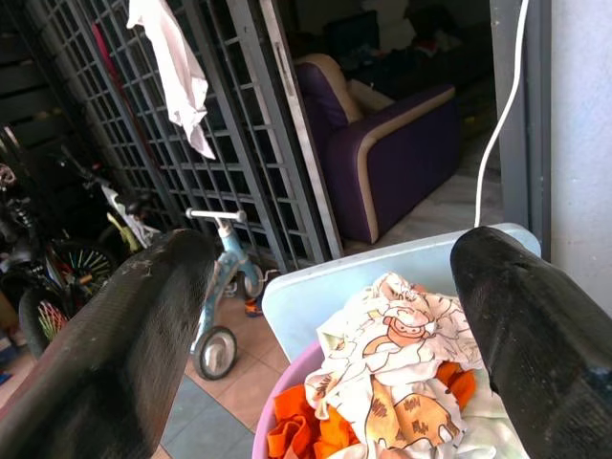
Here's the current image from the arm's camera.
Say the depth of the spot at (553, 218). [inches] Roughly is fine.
35 inches

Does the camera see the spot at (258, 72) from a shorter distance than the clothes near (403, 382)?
nope

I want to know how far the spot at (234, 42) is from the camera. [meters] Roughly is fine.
1.30 meters

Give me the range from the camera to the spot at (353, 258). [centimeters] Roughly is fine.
54 centimeters

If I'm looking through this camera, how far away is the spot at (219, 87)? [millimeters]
1359 millimeters

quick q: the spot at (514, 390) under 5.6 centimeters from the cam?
nope

